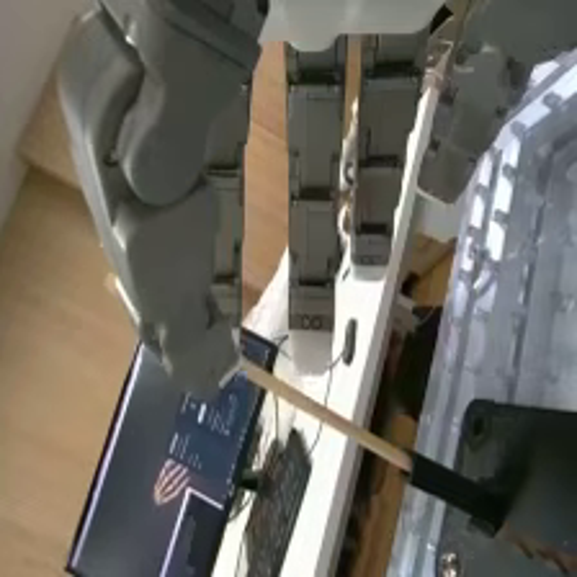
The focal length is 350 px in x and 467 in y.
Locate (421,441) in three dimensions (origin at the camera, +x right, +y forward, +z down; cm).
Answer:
(8.4, 22.9, 7.6)

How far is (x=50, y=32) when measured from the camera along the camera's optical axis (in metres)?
2.226

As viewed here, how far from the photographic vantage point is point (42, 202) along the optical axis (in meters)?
2.444

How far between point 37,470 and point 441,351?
2820 millimetres

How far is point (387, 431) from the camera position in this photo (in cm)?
177.0

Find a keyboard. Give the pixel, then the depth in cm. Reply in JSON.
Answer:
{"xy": [276, 516], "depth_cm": 68.8}

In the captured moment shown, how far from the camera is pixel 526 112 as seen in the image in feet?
0.750

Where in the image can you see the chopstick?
(323,413)

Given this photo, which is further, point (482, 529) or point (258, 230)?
point (258, 230)

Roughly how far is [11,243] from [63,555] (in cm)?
158.7

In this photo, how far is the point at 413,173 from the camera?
59.8 cm

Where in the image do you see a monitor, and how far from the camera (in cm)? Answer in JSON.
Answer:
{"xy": [155, 452], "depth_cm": 83.7}

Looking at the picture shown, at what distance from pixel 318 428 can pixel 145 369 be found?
0.455m

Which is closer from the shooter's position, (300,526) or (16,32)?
(300,526)

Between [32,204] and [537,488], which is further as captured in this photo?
[32,204]

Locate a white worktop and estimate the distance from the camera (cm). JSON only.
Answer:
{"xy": [331, 470], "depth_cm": 53.8}

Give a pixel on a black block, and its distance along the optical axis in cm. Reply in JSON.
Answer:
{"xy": [542, 444], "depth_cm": 13.6}

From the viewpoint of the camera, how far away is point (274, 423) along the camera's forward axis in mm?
1022

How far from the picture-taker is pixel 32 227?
2410mm

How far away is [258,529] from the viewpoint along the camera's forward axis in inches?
31.04

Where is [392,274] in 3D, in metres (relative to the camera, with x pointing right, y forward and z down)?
(0.161, 0.565, -0.015)

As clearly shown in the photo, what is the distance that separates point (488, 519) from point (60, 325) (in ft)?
9.124
